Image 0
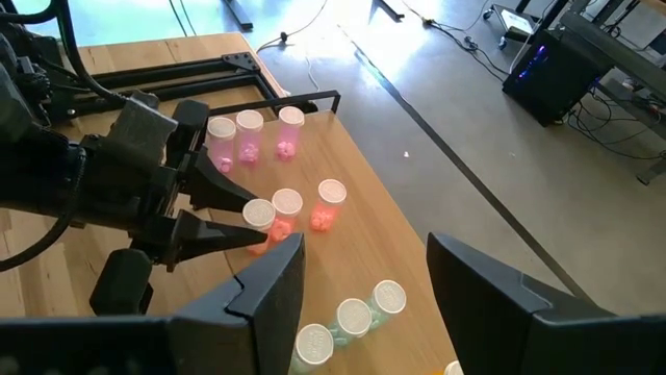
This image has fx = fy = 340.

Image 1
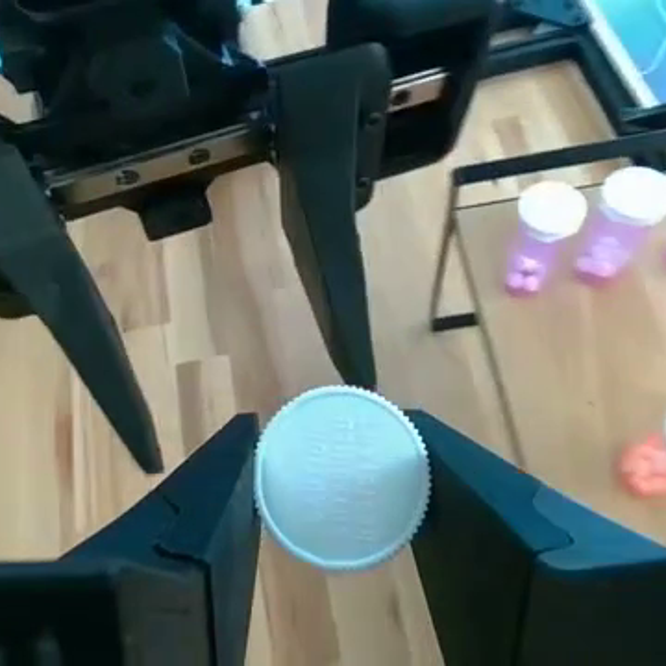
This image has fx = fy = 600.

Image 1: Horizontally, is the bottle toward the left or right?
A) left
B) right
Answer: B
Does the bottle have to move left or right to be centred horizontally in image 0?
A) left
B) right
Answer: B
